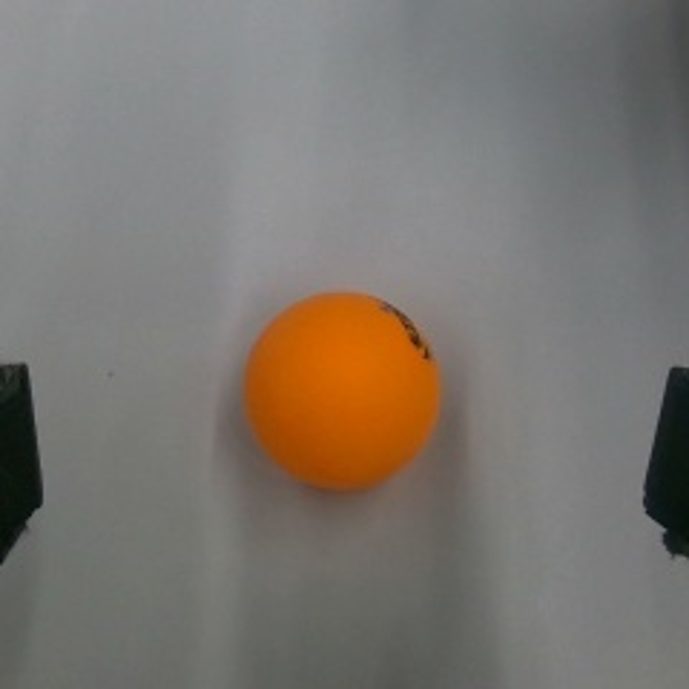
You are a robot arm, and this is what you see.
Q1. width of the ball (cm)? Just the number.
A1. 3.9

